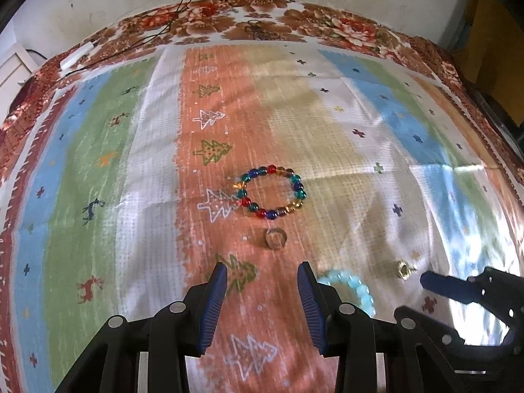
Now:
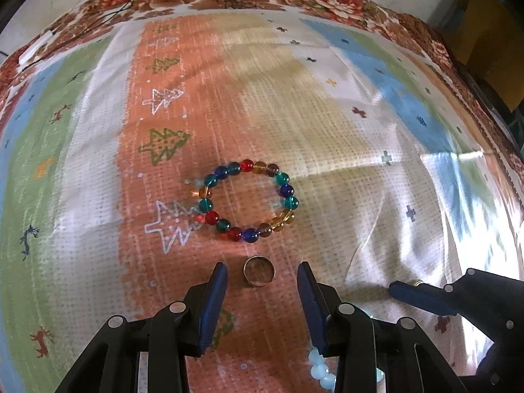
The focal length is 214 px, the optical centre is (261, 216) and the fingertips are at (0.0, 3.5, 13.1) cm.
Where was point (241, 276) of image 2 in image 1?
[263, 241]
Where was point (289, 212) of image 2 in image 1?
[300, 201]
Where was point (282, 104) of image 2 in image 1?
[298, 127]
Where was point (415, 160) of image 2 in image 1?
[404, 170]
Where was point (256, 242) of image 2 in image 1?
[276, 220]
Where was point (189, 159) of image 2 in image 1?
[230, 163]
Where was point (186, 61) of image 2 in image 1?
[225, 89]
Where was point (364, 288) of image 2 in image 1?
[355, 260]
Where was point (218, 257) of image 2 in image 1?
[248, 228]
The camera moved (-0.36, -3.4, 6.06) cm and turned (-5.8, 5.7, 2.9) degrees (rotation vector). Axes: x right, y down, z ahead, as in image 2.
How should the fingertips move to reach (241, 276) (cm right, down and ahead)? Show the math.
Match in image 1: (263, 241)
Lens distortion: small
With the camera's turn undone = (263, 241) rotated by (5.8, -5.7, -2.9) degrees = (242, 220)
Disparity in y = 220 - 276 = -56 px
Pixels from centre = 220 - 216 = 4 px
Depth = (focal length * move down - pixels from centre * move ahead) / disparity = (214 * (-3.4) - 4 * 6.06) / (-56) = (-727.6 - 24.24) / (-56) = -751.84 / (-56) = 13.4 cm
Right of the camera ≈ -1.3 cm
Down from the camera ≈ 3.9 cm
Offset = (right, down, depth) - fingertips = (-1.3, 3.9, 13.4) - (0.0, 3.5, 13.1) = (-1.3, 0.4, 0.3) cm
Between the fingers? yes
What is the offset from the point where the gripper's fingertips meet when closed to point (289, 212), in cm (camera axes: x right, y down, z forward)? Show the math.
Match in image 1: (300, 201)
Lens distortion: small
With the camera's turn undone = (300, 201) rotated by (5.8, -5.7, -2.9) degrees = (277, 178)
Disparity in y = 178 - 212 = -34 px
Pixels from centre = 178 - 216 = -38 px
Depth = (focal length * move down - pixels from centre * move ahead) / disparity = (214 * (-3.4) - (-38) * 6.06) / (-34) = (-727.6 - (-230.28)) / (-34) = -497.32 / (-34) = 14.6 cm
Right of the camera = (x - centre x) * depth / focal length = (289 - 261) * 14.6 / 214 = 1.9 cm
Down from the camera = (y - centre y) * depth / focal length = (212 - 216) * 14.6 / 214 = -0.3 cm
Offset = (right, down, depth) - fingertips = (1.9, -0.3, 14.6) - (0.0, 3.5, 13.1) = (1.9, -3.8, 1.5) cm
Between the fingers? no
